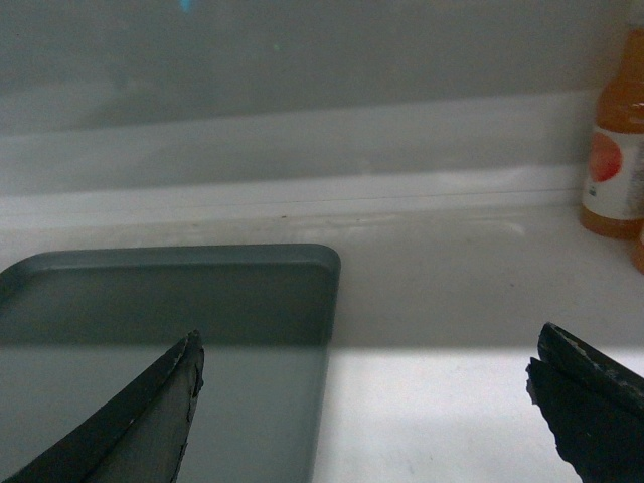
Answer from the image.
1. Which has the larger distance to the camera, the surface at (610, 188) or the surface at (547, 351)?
The surface at (610, 188)
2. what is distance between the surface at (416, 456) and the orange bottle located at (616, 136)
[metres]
0.301 metres
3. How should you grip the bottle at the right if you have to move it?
Gently around its body, keeping it upright.
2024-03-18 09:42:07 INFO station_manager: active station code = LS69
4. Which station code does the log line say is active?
The active station code is LS69.
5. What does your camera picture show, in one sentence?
It shows my two dark gripper fingers over a pale surface, with an empty-looking dark tray on the left and an orange-brown bottle at the right edge.
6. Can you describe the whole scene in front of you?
A dark grey-green tray with rounded corners sits on a pale surface, with a light wall or panel behind it. At the right edge there is an orange-brown bottle with a white label bearing a red spot, and a bit of another orange-brown object is cut off by the frame. Two dark gripper fingers reach in from the bottom left and bottom right.
